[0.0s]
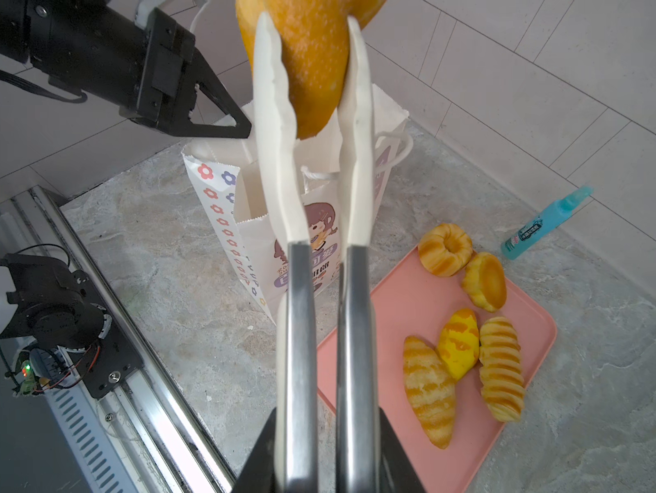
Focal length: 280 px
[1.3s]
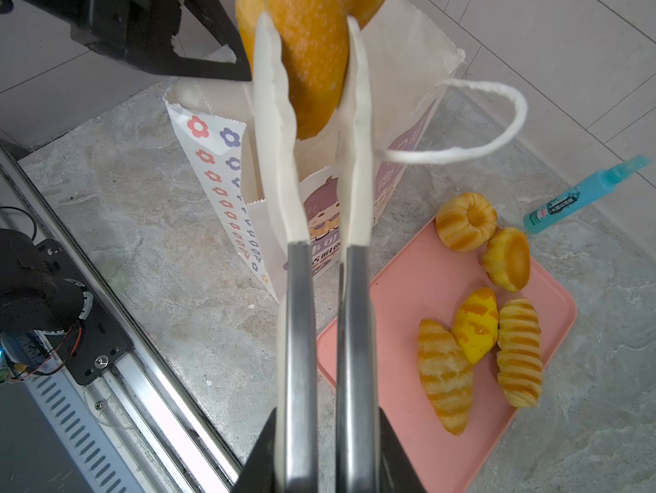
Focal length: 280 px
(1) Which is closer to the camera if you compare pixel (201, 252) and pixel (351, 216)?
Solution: The nearer one is pixel (351, 216).
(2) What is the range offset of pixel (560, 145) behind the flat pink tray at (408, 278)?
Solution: I'd say 10.2 centimetres.
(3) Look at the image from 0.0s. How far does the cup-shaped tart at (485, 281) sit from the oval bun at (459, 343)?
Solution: Around 11.0 centimetres.
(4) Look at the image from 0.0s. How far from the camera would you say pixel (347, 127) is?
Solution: Depth: 9.9 centimetres.
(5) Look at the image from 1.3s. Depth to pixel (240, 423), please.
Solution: Somewhere near 35.6 centimetres.
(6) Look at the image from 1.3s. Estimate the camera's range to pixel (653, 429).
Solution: Maybe 40.9 centimetres.
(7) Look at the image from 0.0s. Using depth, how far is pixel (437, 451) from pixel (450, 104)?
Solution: I'd say 63.9 centimetres.
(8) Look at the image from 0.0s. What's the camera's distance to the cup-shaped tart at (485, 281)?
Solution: 45.6 centimetres or so.
